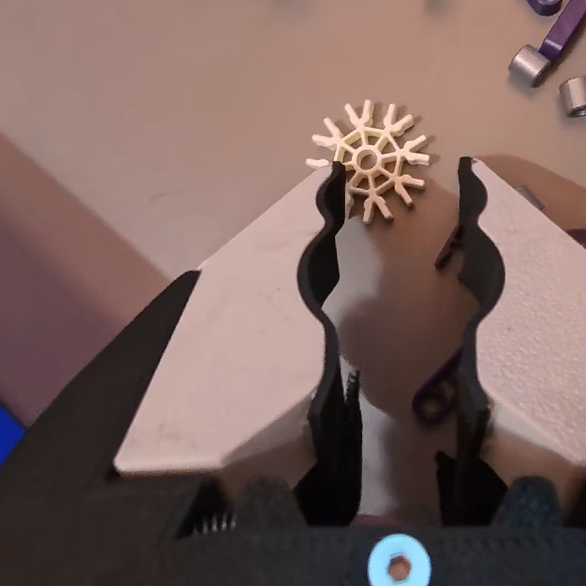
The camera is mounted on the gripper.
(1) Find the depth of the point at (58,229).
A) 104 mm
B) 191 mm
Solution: B
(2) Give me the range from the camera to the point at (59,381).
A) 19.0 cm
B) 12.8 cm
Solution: A
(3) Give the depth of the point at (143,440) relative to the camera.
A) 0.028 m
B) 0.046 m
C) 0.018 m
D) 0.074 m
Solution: D
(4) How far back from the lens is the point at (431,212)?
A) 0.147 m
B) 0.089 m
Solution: A
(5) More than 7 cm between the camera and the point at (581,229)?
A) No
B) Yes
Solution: B
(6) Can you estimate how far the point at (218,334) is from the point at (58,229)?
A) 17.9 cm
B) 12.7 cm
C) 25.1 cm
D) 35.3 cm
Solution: B
